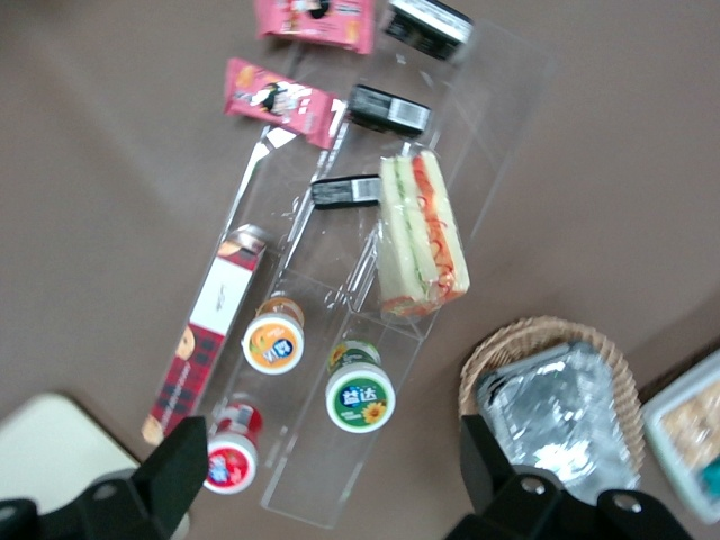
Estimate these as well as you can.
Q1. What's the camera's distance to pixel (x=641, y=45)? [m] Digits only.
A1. 0.538

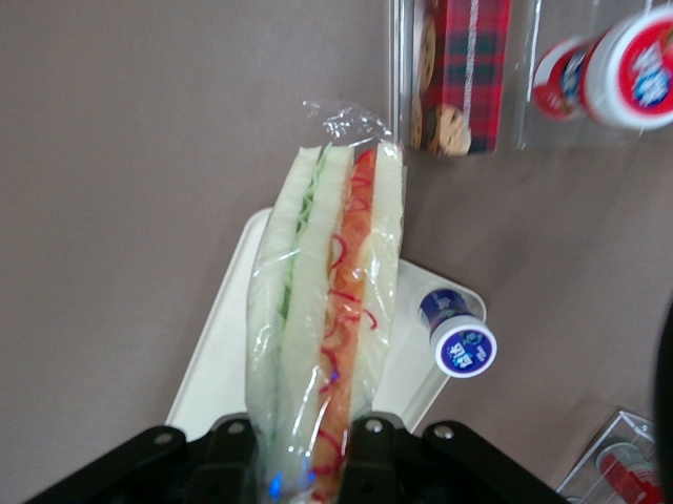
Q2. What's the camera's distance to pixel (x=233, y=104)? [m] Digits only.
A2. 0.360

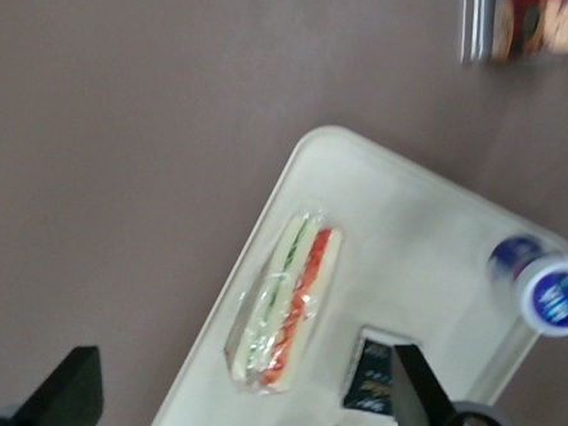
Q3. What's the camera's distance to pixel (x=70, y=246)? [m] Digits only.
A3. 0.471

